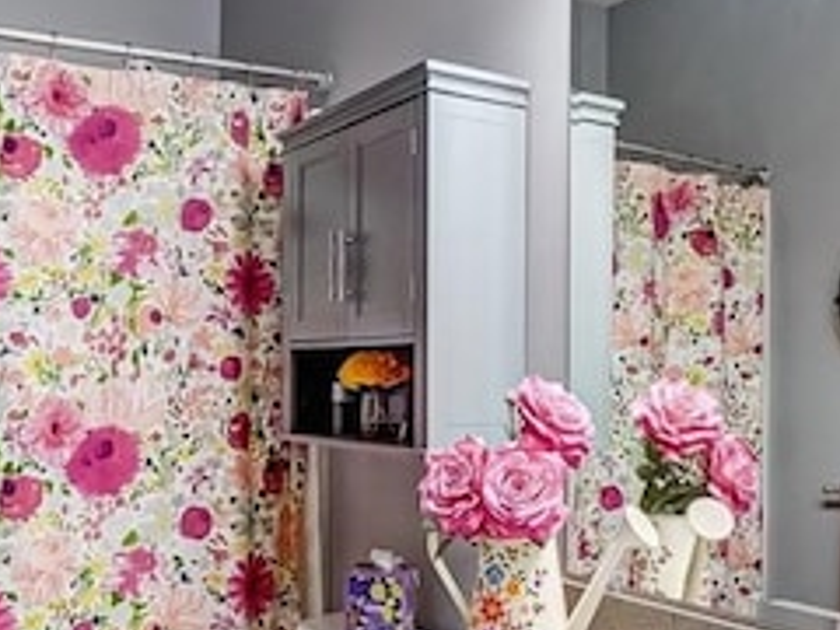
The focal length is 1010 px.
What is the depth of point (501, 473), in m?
1.43
